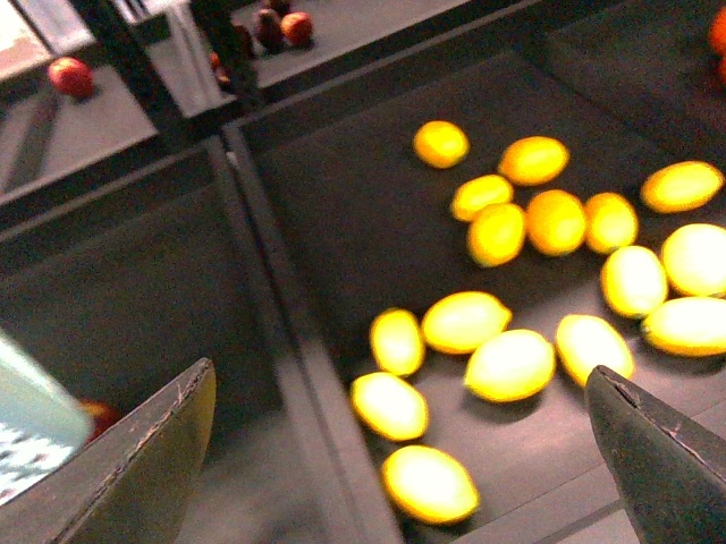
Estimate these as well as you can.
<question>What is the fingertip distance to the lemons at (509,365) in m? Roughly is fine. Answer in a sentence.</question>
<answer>The straight-line distance between the gripper tips and the lemons at (509,365) is 0.35 m.</answer>
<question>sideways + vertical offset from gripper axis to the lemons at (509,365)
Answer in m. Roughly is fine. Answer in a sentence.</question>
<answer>Aligning the claw with the lemons at (509,365) in the gripper's frame takes 0.13 m right and 0.21 m down.</answer>
